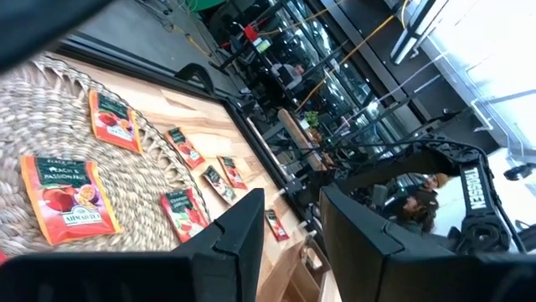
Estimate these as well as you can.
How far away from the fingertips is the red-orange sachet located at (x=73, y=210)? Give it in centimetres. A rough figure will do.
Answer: 20 cm.
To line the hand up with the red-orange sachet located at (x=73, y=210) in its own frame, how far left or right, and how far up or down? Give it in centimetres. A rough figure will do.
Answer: Left by 17 cm / down by 6 cm.
